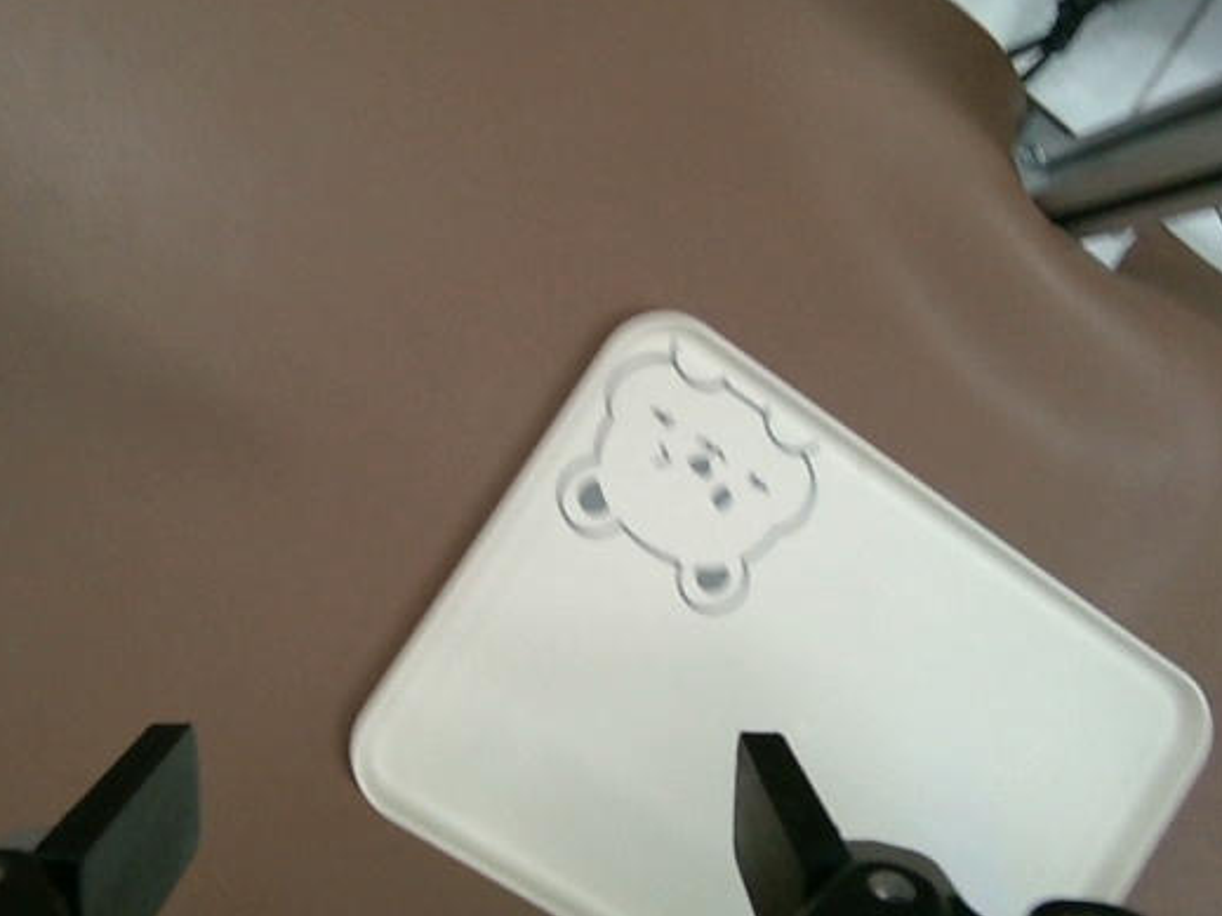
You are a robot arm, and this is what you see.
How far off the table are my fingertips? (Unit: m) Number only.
0.260
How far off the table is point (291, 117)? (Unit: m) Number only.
0.000
